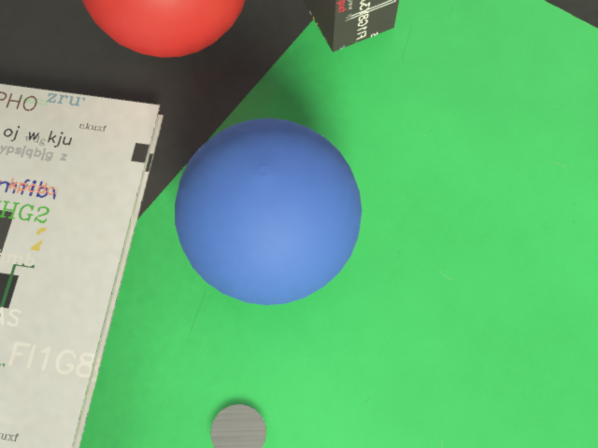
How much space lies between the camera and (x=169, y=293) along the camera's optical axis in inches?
11.45

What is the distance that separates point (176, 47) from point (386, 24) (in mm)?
95

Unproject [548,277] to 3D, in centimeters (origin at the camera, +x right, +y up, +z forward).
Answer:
(9.8, -2.1, 29.3)

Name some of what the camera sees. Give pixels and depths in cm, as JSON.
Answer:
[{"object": "ball", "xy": [267, 211], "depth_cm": 23.4}]

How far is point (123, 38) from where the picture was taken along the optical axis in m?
0.299

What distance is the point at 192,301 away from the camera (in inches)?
11.41

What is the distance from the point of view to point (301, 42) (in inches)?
13.16

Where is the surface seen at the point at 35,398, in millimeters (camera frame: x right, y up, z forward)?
(-94, -62, 267)

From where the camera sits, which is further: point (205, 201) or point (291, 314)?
point (291, 314)

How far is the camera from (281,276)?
9.55 inches

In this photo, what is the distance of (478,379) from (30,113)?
0.210 meters

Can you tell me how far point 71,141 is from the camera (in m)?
0.305

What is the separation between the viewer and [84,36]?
13.21 inches

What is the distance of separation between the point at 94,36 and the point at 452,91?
6.37 inches

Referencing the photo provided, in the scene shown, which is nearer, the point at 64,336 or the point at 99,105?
the point at 64,336

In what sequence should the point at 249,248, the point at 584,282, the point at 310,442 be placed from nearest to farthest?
the point at 249,248, the point at 310,442, the point at 584,282

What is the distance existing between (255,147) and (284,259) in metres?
0.037

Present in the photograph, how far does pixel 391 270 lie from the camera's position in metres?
0.294
